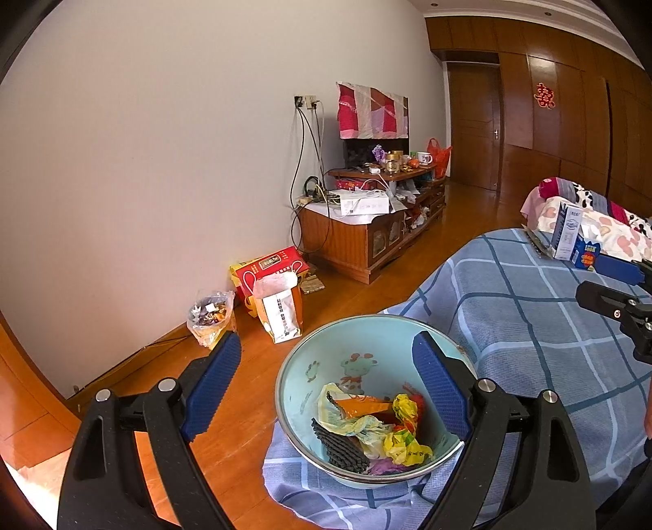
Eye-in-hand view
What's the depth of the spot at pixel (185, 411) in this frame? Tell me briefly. It's roughly 6.4 cm from the lens.
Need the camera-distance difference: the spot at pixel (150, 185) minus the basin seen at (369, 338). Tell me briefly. Estimated 48.0 cm.
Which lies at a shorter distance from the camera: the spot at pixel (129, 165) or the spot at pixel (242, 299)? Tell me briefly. I'd say the spot at pixel (129, 165).
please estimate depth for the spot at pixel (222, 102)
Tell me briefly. Approximately 92.9 cm.
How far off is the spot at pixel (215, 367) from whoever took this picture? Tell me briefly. The spot at pixel (215, 367) sits about 8.8 cm away.
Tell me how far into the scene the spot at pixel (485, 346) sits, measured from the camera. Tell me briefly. Approximately 25.2 cm.
